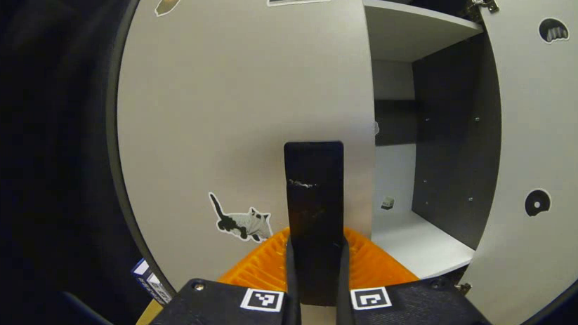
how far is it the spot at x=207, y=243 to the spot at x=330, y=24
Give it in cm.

I'd say 23 cm.

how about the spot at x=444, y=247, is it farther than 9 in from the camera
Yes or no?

Yes.

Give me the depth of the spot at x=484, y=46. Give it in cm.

The spot at x=484, y=46 sits about 19 cm away.

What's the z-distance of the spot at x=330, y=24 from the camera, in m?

Close to 0.13 m.

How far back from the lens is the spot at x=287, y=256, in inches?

Maybe 4 in.

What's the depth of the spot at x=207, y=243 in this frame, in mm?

It's 190 mm away.

